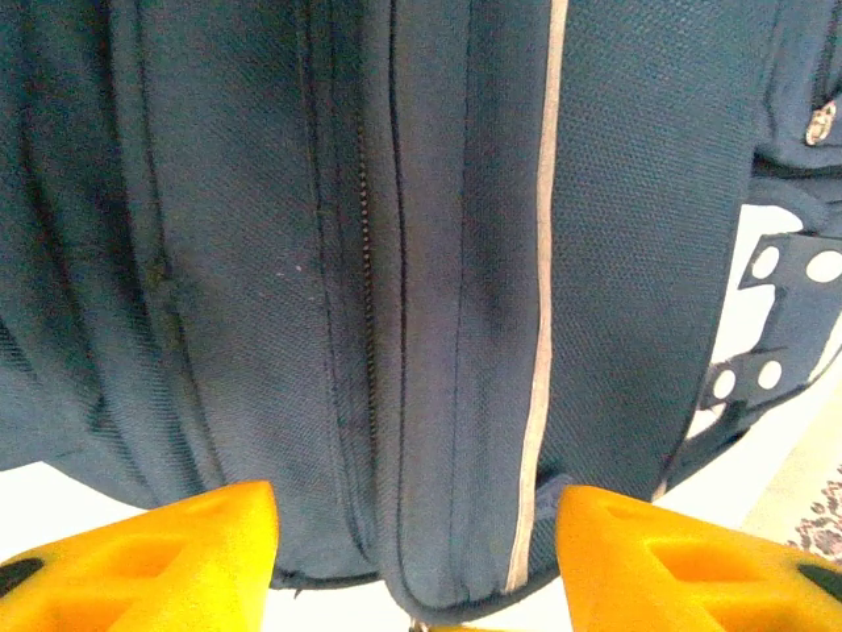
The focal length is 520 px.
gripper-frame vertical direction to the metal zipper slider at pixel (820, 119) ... up
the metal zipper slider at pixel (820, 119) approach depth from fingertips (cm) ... 14.9
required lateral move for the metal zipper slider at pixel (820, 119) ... right
